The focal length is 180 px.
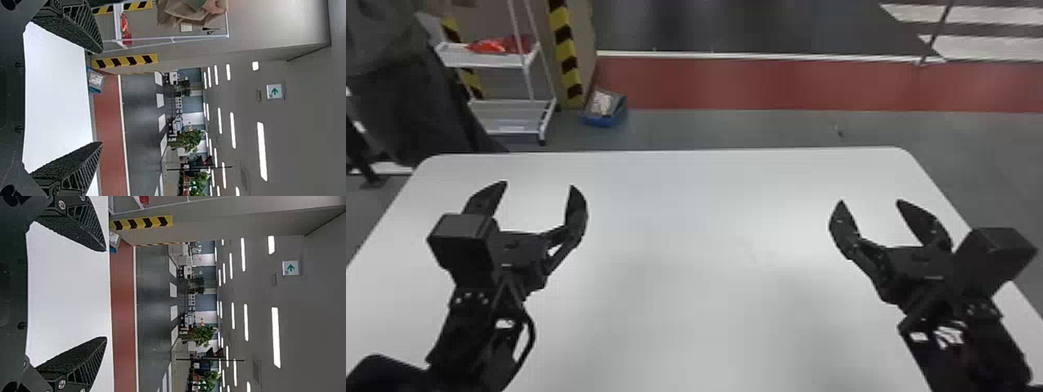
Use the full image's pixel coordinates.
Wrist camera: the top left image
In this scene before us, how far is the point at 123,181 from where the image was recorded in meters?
2.980

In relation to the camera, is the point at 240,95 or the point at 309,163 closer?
the point at 309,163

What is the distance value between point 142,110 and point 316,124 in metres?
3.378

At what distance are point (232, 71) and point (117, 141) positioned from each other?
439.0 centimetres

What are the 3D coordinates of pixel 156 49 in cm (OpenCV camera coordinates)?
(-19.3, -54.9, 202.8)

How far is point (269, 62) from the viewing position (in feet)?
10.029

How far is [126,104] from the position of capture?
3.327m

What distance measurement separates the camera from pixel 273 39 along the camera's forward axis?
1.921 m

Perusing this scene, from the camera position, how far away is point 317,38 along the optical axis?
6.183 feet

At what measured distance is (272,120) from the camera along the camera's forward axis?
10.921 feet

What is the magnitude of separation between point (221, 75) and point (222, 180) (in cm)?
483.2

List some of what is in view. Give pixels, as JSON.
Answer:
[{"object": "brown towel", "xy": [175, 12]}]

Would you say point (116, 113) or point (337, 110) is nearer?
point (337, 110)

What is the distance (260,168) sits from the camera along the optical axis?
4082 millimetres

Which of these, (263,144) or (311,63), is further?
(263,144)

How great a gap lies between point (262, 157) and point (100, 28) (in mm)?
3955

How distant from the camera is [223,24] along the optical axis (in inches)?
77.94

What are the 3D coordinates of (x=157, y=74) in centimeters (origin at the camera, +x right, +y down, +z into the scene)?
(-62.5, -92.7, 729.9)
